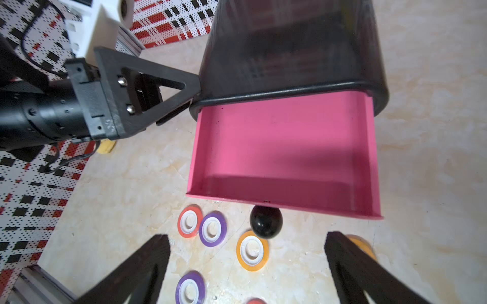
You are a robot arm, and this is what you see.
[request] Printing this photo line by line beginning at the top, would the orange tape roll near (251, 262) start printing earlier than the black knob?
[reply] no
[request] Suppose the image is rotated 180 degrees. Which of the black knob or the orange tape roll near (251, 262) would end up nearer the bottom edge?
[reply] the black knob
